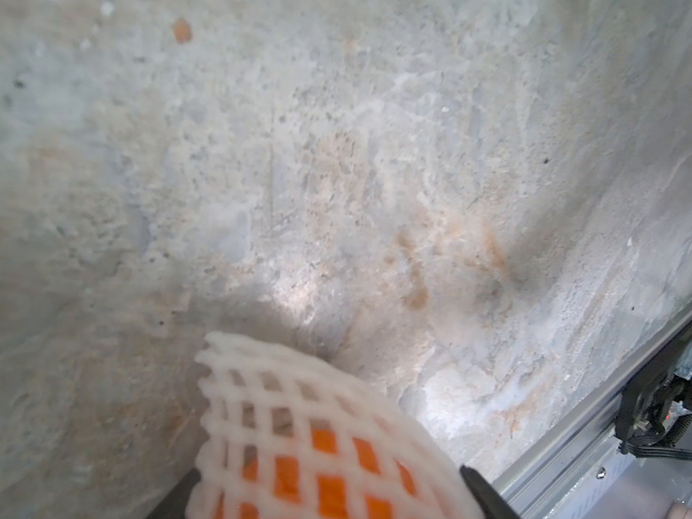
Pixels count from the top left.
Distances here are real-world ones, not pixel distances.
(1) how far away is the spot at pixel (568, 354) from the spot at pixel (235, 30)
Solution: Roughly 220 mm.
(2) Is the spot at pixel (195, 512) located more distant from the camera compared to the spot at pixel (570, 12)? Reply YES or NO.
Solution: NO
(3) Which one is deeper in the image, the spot at pixel (235, 30) or the spot at pixel (417, 40)?
Solution: The spot at pixel (417, 40), by depth.
(4) How far into the scene is the spot at pixel (568, 354), counting from the camera?
Solution: Roughly 199 mm.
(5) Which of the two, the spot at pixel (519, 264) or the spot at pixel (102, 143), is further from the camera?
Solution: The spot at pixel (519, 264), it's more distant.
(6) Distance, the spot at pixel (417, 40) to the spot at pixel (195, 512)?
Solution: Just about 117 mm.
